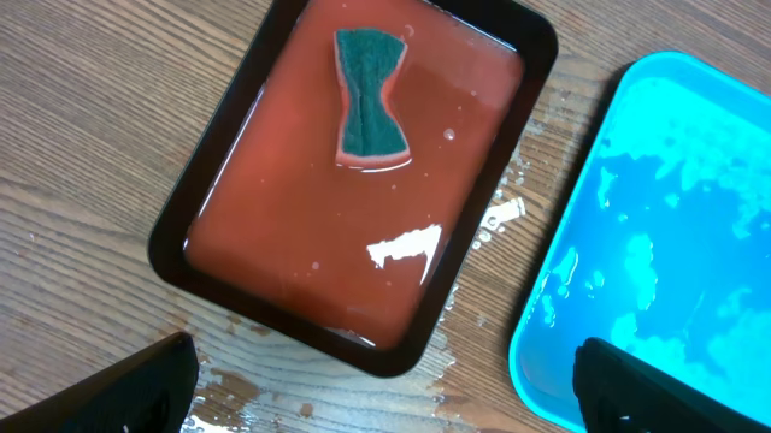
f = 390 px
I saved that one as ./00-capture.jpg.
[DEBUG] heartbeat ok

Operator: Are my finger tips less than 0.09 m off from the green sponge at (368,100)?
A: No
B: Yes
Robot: A
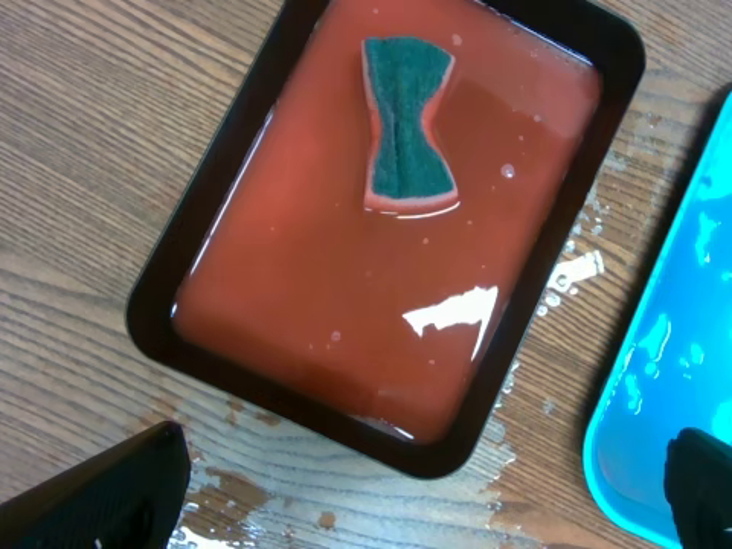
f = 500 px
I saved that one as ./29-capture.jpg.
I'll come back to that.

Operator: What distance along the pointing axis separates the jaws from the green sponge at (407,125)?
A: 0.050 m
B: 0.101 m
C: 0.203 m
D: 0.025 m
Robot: C
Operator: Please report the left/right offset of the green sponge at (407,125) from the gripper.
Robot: 0.011 m left
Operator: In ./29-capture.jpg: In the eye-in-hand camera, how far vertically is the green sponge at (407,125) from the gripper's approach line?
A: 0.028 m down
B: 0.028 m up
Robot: B
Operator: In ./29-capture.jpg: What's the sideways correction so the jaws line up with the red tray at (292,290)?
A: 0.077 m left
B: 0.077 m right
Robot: A
